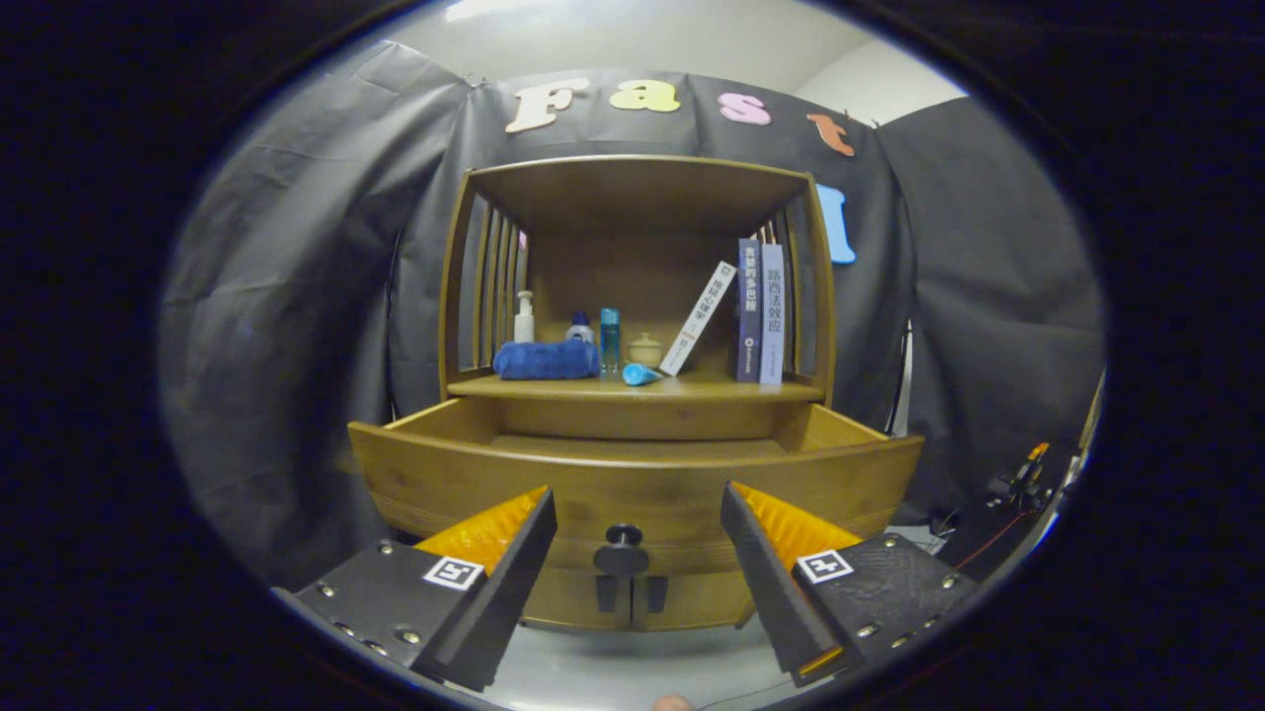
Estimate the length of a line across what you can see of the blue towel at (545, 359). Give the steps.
Actual size ≈ 16.8 cm
Endpoints: (493, 362), (597, 358)
Size in pixels = √((597 - 493)² + (362 - 358)²) = 104 px
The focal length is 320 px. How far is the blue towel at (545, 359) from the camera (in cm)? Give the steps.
Distance from the camera = focal length × actual size / size in pixels = 320 × 16.8 / 104 = 51.7 cm
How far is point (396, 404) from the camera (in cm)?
65.3
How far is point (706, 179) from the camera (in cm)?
43.2
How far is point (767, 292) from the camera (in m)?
0.466
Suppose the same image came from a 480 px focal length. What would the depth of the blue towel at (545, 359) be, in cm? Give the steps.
Distance from the camera = focal length × actual size / size in pixels = 480 × 16.8 / 104 = 77.5 cm
